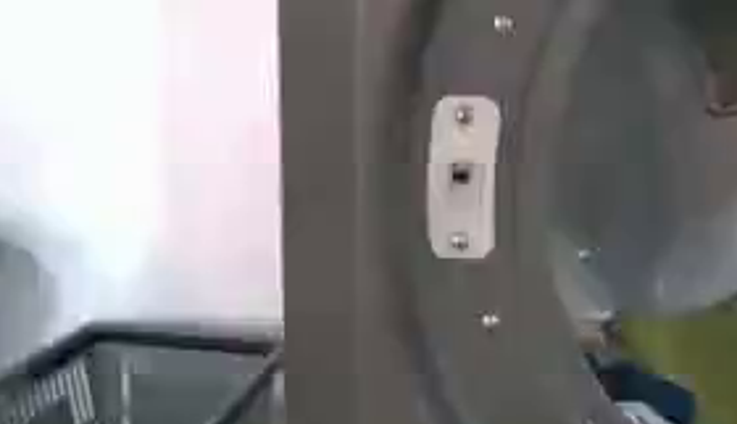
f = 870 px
the surface at (27, 101) to the surface at (119, 17) dist:
3.4 in
the surface at (185, 67) observed depth:
22.5 in
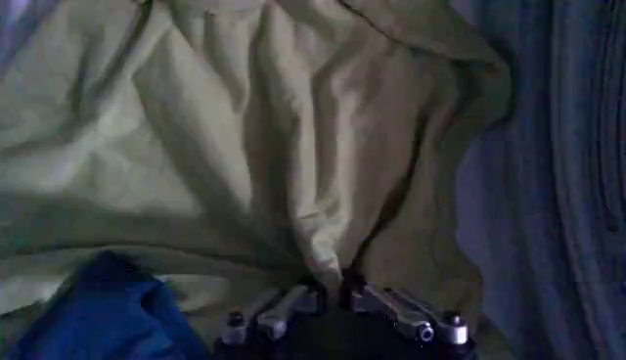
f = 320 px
the surface at (239, 16) observed depth:
6.7 in
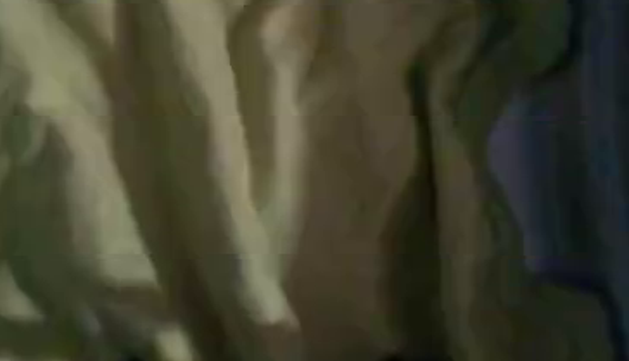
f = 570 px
the surface at (356, 44) observed depth:
9.2 in
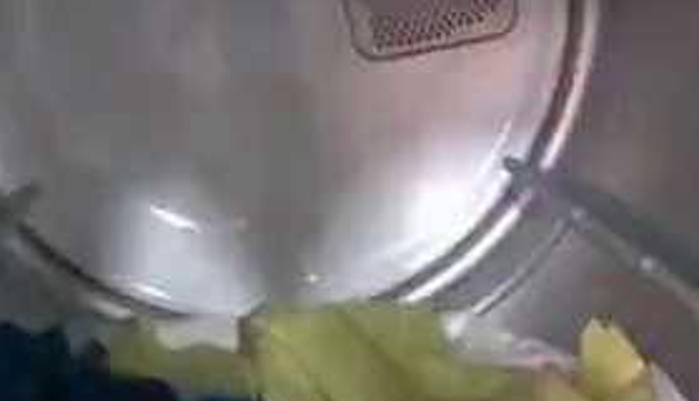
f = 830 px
the surface at (492, 131) observed depth:
30.2 in
